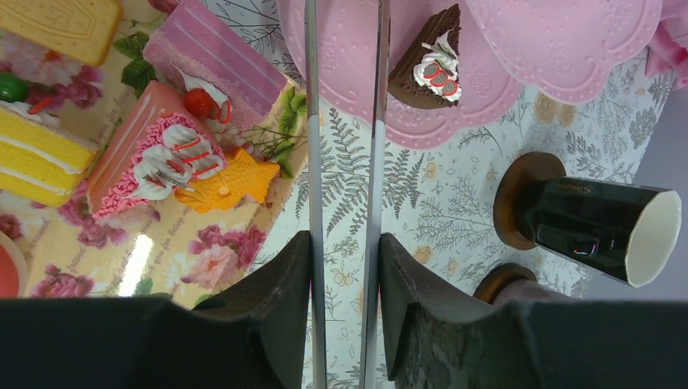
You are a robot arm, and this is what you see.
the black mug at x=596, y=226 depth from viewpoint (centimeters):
28.2
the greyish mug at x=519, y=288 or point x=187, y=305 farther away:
greyish mug at x=519, y=288
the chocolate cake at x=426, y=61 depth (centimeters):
23.8
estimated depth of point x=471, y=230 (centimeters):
35.5
